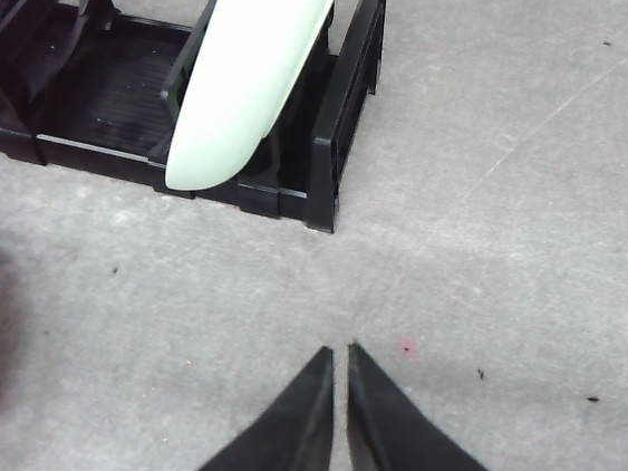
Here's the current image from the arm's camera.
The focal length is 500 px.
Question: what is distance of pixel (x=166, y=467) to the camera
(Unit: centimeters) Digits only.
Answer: 22.7

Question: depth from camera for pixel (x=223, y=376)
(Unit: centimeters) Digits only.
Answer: 24.4

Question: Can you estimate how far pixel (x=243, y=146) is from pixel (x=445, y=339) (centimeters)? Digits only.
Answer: 13.7

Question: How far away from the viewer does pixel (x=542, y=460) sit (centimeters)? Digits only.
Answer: 22.1

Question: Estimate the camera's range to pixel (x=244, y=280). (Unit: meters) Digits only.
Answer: 0.268

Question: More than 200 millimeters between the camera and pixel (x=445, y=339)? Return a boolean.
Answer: True

